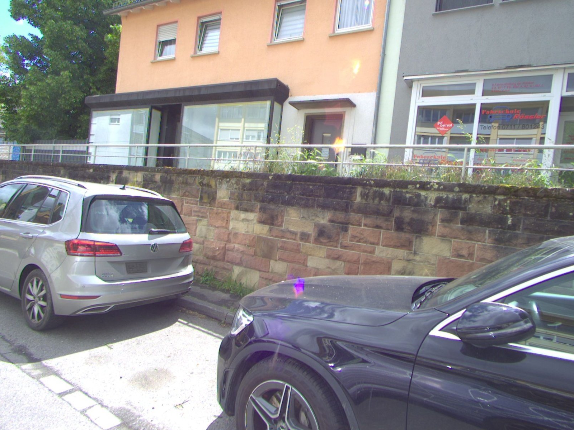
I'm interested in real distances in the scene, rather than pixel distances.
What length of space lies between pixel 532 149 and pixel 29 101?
1695 centimetres

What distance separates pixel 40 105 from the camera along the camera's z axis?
1442 cm

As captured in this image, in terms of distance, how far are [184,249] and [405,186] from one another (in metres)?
2.98

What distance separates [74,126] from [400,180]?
1641cm

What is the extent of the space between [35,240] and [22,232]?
12.1 inches

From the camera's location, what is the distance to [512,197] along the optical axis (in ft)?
11.8

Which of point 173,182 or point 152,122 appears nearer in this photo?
point 173,182

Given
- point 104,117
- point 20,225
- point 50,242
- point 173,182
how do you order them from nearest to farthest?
point 50,242
point 20,225
point 173,182
point 104,117

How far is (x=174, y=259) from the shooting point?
446cm

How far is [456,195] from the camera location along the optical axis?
3.93 metres

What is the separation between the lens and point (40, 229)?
3865 millimetres

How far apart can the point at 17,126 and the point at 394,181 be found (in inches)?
740

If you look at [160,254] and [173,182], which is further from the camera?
[173,182]

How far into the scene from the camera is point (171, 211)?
15.2 feet

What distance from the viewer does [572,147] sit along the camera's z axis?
11.3ft

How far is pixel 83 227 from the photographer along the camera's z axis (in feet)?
12.2

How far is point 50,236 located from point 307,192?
3.00 meters

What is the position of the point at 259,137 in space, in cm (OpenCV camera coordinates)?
(-76, -212, 1022)

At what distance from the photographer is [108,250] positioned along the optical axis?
12.4 ft

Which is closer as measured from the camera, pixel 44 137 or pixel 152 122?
pixel 152 122

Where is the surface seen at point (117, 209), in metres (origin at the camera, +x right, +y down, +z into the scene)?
(-1.85, -0.06, 3.99)

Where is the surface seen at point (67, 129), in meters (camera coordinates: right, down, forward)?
(-9.13, -3.44, 15.37)

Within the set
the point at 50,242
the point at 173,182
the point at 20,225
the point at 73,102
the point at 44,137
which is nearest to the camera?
the point at 50,242
